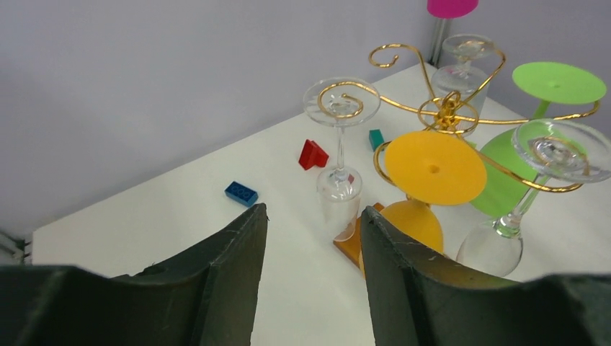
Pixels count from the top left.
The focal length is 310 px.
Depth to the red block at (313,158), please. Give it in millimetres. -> 690 mm
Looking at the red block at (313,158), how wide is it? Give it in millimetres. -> 59 mm
